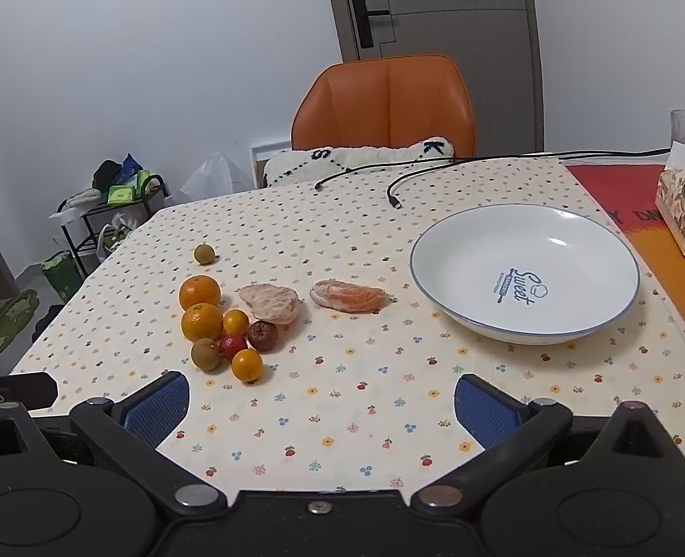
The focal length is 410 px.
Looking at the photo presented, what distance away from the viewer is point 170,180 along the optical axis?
1.980m

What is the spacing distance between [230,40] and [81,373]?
171.6 cm

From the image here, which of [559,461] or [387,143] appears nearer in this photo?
[559,461]

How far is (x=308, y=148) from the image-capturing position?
3.362 feet

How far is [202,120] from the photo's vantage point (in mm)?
1808

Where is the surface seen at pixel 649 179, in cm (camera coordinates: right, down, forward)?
(48.7, -15.4, 51.1)

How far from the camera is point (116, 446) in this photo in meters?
0.066

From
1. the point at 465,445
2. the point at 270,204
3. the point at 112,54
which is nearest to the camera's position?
the point at 465,445

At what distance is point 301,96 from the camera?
1.732 m

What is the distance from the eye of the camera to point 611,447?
6.4 centimetres

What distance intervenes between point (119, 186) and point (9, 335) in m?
1.146

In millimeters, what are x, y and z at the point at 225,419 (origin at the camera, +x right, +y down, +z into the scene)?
(-86, 105, 291)

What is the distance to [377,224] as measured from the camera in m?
0.510

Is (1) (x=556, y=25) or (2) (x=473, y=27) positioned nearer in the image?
(1) (x=556, y=25)

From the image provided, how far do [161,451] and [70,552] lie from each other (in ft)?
0.879

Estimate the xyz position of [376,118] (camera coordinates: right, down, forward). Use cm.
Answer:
(8.9, -40.6, 100.5)

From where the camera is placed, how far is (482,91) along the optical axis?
1653mm

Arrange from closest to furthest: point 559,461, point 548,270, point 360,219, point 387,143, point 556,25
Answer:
point 559,461
point 548,270
point 360,219
point 387,143
point 556,25

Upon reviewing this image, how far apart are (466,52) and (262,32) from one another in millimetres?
899

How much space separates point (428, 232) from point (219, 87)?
1694 millimetres

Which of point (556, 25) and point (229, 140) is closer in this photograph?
point (556, 25)

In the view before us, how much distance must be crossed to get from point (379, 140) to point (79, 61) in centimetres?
173.9

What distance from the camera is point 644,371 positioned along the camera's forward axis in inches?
9.81
